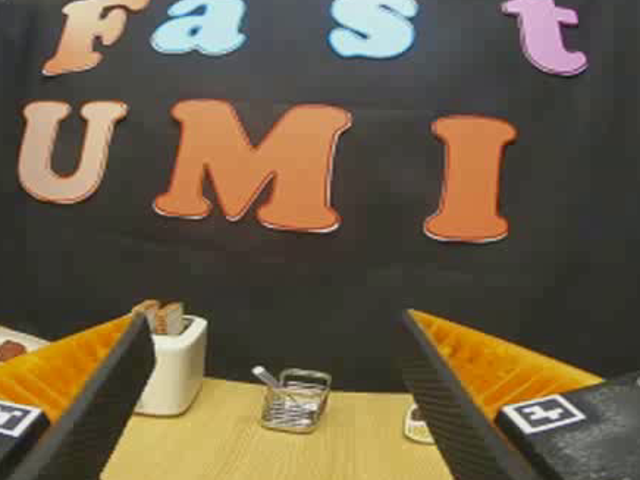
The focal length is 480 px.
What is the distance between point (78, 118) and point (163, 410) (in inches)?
33.61

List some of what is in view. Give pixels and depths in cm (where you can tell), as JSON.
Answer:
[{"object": "white holder", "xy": [172, 366], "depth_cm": 63.4}, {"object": "wire basket", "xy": [295, 398]}]

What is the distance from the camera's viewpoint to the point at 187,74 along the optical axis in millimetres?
1042

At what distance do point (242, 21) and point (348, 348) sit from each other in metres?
0.90

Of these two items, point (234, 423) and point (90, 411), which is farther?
point (234, 423)

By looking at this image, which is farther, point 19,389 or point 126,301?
point 126,301

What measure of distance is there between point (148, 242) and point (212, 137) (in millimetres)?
309

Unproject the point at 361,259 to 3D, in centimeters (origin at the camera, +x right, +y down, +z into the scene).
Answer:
(8.7, 4.7, 99.1)

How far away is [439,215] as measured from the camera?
38.70 inches

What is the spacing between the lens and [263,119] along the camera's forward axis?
1.02 metres

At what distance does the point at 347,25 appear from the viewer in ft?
3.32

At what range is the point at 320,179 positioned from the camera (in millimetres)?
1001

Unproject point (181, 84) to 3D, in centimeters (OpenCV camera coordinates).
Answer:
(-32.6, -41.6, 104.2)

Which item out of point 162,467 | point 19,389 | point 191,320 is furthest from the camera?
point 191,320

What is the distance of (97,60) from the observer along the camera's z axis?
1.07 meters

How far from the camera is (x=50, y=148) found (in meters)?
1.07

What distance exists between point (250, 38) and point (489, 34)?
1.906 feet

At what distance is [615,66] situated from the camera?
0.97 metres
